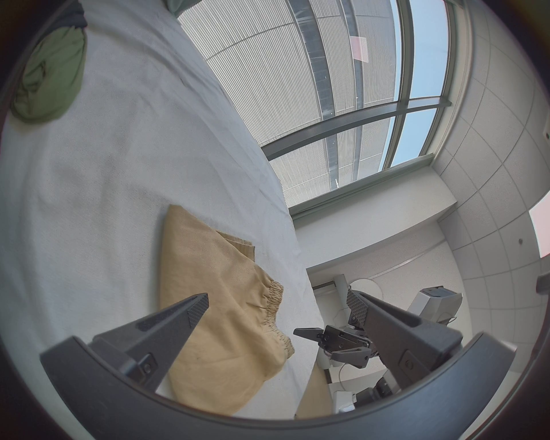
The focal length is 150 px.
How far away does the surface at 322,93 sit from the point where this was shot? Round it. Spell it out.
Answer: Ninety-eight centimetres
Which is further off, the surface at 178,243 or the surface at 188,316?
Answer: The surface at 178,243
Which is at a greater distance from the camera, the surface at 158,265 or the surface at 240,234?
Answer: The surface at 240,234
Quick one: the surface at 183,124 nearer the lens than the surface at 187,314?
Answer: No
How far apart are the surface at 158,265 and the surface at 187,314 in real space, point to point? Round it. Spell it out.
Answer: Ten centimetres
